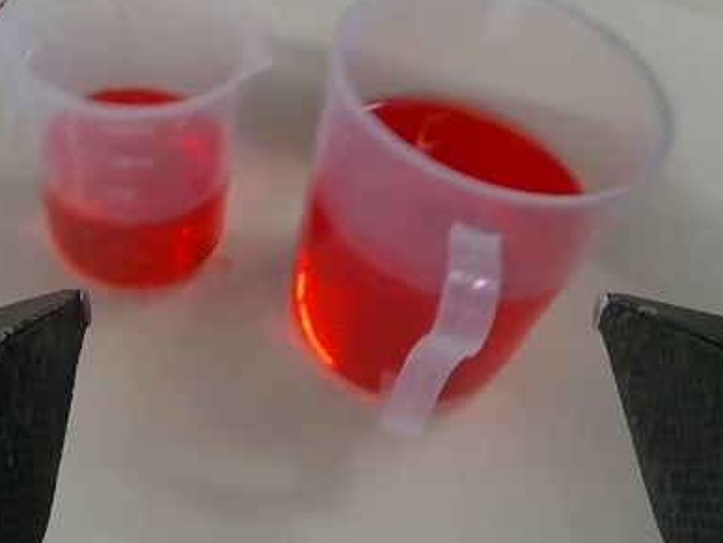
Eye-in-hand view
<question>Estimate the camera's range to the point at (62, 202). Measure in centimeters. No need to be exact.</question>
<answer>~22 centimeters.</answer>
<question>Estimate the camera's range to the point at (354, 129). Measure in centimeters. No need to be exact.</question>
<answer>~18 centimeters.</answer>
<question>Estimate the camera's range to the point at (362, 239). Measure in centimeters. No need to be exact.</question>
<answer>~20 centimeters.</answer>
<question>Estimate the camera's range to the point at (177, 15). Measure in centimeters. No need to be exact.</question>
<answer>~24 centimeters.</answer>
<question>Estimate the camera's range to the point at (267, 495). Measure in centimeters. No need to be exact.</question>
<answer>~22 centimeters.</answer>
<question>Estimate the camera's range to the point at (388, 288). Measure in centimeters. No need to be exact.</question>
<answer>~20 centimeters.</answer>
